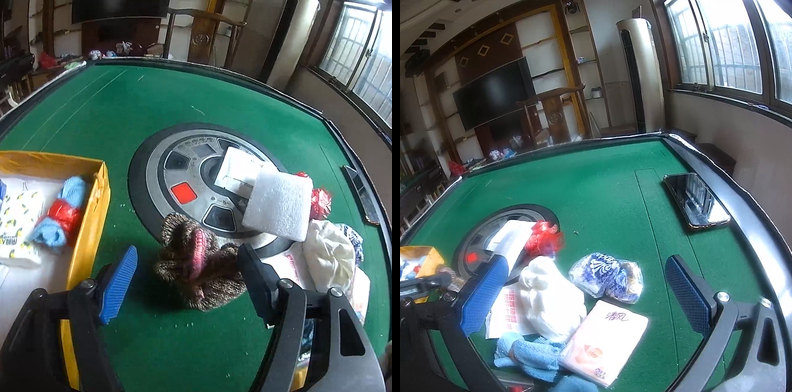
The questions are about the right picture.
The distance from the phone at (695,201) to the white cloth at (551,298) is 27.6 cm.
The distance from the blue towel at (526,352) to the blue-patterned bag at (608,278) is 11.7 cm.
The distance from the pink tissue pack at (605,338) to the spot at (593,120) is 233.3 cm.
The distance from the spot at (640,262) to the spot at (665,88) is 211.1 cm.
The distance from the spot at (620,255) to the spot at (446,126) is 328.5 cm.
